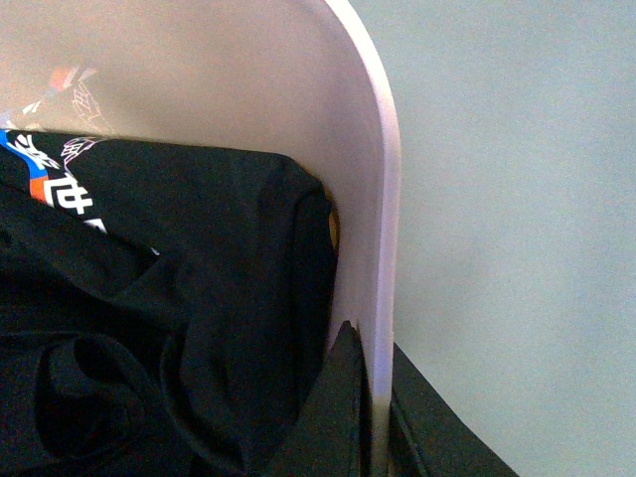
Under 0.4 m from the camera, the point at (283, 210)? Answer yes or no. yes
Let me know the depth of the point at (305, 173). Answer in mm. about 193 mm
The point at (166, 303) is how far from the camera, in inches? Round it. about 8 in
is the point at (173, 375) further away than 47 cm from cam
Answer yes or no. no
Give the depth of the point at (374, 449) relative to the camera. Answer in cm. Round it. about 8 cm
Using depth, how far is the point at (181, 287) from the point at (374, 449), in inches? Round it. about 6 in
